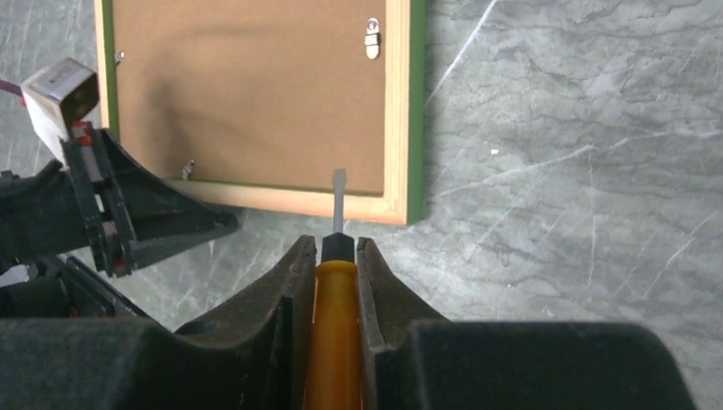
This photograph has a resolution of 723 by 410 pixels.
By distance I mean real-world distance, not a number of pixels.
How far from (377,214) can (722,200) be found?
16.3 centimetres

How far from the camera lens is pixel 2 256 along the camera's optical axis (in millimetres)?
270

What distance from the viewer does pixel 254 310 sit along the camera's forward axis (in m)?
0.083

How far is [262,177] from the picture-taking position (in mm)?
319

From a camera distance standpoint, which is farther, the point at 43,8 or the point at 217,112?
the point at 43,8

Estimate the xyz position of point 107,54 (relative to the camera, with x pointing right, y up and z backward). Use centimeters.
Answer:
(-24.4, 14.4, -40.5)

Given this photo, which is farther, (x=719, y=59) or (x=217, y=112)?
(x=217, y=112)

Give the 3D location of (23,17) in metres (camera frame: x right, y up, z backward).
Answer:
(-0.430, 0.238, -0.531)

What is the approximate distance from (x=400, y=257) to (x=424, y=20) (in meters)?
0.142

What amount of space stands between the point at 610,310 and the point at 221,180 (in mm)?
275

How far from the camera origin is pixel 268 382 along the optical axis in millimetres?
64

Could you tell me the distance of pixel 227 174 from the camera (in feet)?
1.111

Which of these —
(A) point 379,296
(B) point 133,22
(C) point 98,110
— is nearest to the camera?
(A) point 379,296

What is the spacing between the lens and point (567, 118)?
0.214m

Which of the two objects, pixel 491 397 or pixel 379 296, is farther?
pixel 379 296

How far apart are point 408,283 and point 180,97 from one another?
244 millimetres

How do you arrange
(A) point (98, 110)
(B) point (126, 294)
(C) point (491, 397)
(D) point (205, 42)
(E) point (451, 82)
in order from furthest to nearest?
(B) point (126, 294) → (A) point (98, 110) → (D) point (205, 42) → (E) point (451, 82) → (C) point (491, 397)

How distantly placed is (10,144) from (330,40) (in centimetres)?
57.9

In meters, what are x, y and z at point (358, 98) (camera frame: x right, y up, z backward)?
(-0.002, 0.065, -0.266)

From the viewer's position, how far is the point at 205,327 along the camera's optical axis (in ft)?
0.227

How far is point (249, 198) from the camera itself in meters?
0.319

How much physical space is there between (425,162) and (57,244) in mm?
249

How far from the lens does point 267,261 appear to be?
1.115 feet
